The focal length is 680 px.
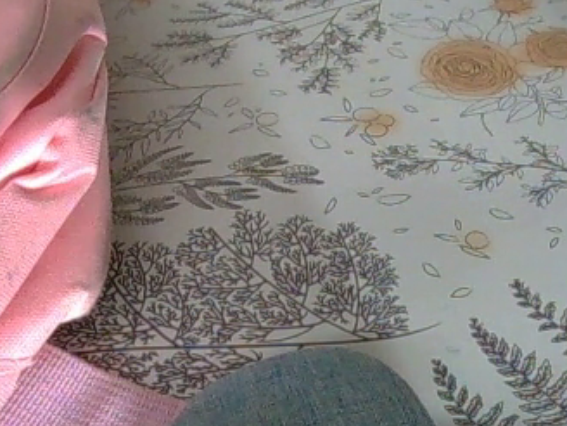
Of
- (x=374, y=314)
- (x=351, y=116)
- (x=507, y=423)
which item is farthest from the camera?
(x=351, y=116)

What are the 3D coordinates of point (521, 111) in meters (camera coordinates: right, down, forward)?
(0.091, -0.039, 0.250)

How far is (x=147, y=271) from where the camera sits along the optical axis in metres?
0.215

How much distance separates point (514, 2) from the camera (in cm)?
30.2

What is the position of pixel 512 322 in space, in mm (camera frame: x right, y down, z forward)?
(66, 32, 187)

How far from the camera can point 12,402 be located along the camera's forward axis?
0.183 m

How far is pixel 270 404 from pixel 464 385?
0.198 ft

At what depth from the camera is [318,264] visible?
0.690 ft

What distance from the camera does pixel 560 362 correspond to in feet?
0.579

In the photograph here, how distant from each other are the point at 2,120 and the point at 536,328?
152 mm

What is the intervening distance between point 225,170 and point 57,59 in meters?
0.067

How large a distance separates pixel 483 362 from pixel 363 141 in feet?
0.322

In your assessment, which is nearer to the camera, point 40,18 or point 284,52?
point 40,18

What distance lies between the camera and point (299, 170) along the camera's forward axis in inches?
9.43

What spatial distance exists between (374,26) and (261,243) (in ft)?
0.423

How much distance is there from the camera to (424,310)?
19.3cm

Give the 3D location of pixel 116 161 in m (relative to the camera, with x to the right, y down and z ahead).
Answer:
(-0.058, -0.018, 0.251)

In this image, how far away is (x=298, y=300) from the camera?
0.202 m

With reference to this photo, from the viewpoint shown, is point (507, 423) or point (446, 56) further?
point (446, 56)

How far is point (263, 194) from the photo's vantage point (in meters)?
0.233

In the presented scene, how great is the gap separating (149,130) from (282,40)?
0.073 m

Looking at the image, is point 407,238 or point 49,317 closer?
point 49,317

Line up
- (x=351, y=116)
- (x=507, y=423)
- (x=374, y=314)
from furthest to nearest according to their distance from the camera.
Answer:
(x=351, y=116)
(x=374, y=314)
(x=507, y=423)
